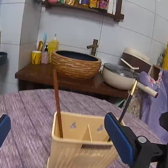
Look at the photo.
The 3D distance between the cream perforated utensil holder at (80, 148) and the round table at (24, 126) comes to 0.25m.
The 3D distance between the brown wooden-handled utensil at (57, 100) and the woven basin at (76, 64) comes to 0.57m.
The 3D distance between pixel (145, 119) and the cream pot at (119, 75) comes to 0.36m.
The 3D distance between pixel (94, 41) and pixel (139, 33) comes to 0.53m.
